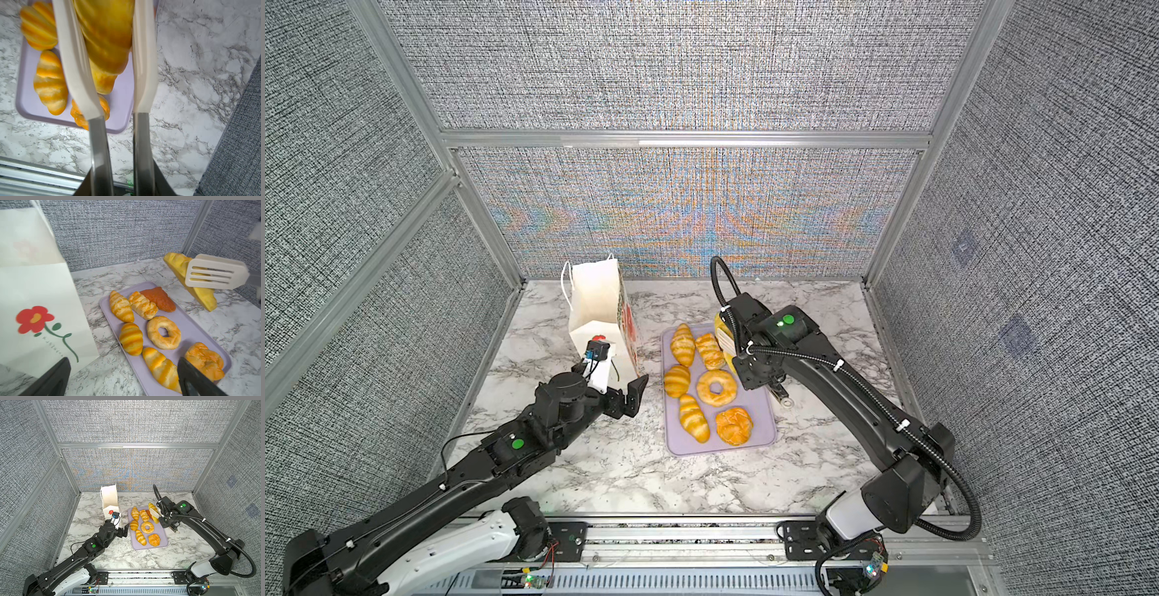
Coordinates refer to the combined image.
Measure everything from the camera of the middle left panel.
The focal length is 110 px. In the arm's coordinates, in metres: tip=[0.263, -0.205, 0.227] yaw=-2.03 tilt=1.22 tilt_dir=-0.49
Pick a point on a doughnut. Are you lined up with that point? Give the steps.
Doughnut: at (164, 332)
Going straight down, the gripper lands at: (113, 393)
Error right in the image ≈ 0.159 m
Error up in the image ≈ 0.146 m
Image right, in the arm's axes = (cos(yaw), sin(yaw)) = (cos(-2.03), sin(-2.03)) = (-0.443, -0.896)
Image up, in the arm's axes = (-sin(yaw), cos(yaw)) = (0.896, -0.443)
Move = error right × image right + error up × image up = 0.159 × (-0.443, -0.896) + 0.146 × (0.896, -0.443) = (0.060, -0.207) m
Goal = tip + move = (0.263, -0.205) + (0.060, -0.207) = (0.323, -0.412) m
Distance to move = √(0.060² + (-0.207)²) = 0.216 m
Lined up (within 0.02 m)? 0.216 ≥ 0.02, so no
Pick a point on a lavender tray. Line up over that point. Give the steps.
Lavender tray: at (105, 305)
Going straight down, the gripper lands at: (113, 393)
Error right in the image ≈ -0.039 m
Error up in the image ≈ 0.242 m
Image right, in the arm's axes = (cos(yaw), sin(yaw)) = (cos(-2.03), sin(-2.03)) = (-0.443, -0.896)
Image up, in the arm's axes = (-sin(yaw), cos(yaw)) = (0.896, -0.443)
Move = error right × image right + error up × image up = -0.039 × (-0.443, -0.896) + 0.242 × (0.896, -0.443) = (0.234, -0.072) m
Goal = tip + move = (0.263, -0.205) + (0.234, -0.072) = (0.497, -0.277) m
Distance to move = √(0.234² + (-0.072)²) = 0.245 m
Lined up before the move (within 0.02 m)? 0.245 ≥ 0.02, so no
